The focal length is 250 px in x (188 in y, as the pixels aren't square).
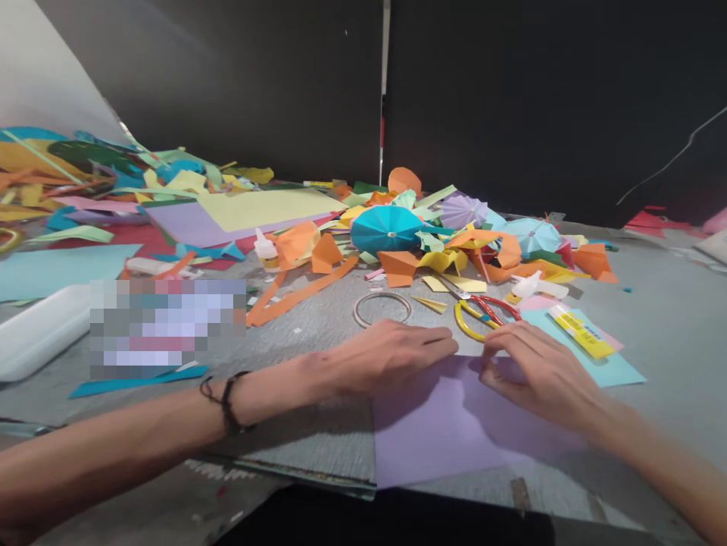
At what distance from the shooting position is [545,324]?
0.346 metres

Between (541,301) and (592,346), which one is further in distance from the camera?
(541,301)

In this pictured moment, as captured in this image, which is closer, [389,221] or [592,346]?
[592,346]

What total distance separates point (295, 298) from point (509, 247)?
1.265ft

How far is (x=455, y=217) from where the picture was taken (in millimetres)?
509

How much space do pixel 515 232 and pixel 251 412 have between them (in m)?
0.568

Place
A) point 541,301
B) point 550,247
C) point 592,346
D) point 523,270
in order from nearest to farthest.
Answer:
point 592,346
point 541,301
point 523,270
point 550,247

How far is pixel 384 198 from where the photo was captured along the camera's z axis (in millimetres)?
571

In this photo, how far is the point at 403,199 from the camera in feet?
1.668

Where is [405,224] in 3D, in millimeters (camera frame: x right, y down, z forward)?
(80, -120, 448)

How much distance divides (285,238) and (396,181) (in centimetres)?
42.0

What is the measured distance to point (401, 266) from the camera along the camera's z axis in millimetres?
434

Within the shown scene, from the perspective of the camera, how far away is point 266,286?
0.430 m

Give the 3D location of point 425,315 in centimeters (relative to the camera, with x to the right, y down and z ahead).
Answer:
(9.5, 8.7, 36.5)

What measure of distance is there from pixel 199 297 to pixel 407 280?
297 millimetres

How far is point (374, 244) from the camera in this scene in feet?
1.488

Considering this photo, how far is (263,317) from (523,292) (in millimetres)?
385

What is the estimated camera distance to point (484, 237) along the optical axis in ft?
1.309

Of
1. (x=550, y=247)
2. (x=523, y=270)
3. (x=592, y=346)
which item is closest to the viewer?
(x=592, y=346)

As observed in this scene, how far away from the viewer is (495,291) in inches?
16.10

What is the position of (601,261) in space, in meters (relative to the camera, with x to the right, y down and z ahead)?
(0.515, -0.032, 0.442)

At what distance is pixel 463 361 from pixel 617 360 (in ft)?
0.775
